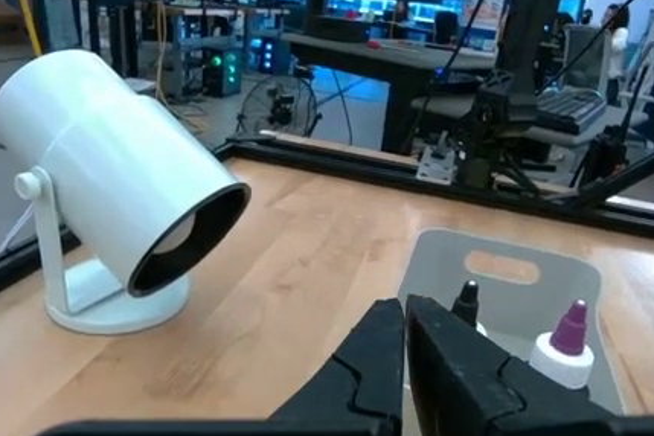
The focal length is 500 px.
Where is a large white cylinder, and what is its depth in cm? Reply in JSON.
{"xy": [151, 197], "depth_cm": 30.7}
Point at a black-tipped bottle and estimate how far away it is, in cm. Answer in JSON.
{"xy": [465, 302], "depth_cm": 23.8}
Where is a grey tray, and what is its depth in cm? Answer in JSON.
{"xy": [520, 311], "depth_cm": 41.0}
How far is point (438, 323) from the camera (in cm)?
8.9
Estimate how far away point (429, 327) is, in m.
0.088
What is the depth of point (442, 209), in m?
0.668
